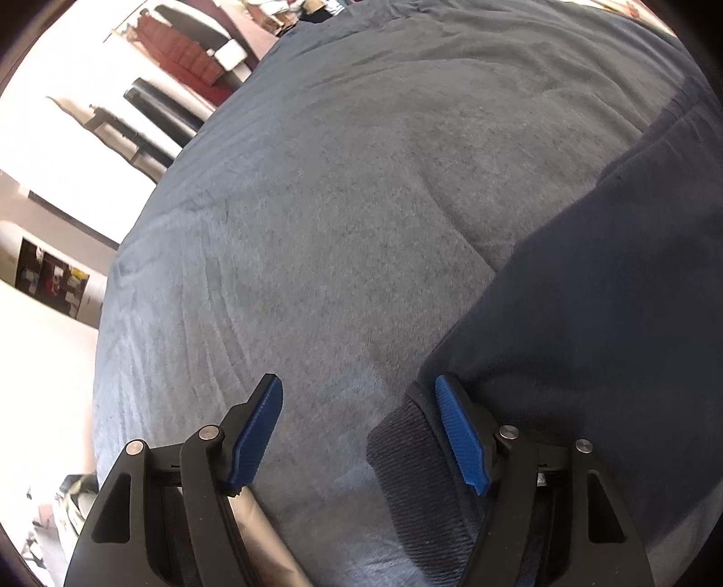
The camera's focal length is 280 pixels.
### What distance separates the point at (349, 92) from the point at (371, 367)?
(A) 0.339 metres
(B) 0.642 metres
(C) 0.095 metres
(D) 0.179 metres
(A)

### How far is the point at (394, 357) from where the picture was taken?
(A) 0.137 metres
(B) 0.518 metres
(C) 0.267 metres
(A)

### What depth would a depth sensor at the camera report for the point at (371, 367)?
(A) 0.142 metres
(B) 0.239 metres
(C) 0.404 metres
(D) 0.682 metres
(A)

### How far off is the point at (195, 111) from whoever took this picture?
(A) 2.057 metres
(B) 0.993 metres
(B)

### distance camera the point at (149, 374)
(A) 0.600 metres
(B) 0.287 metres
(B)

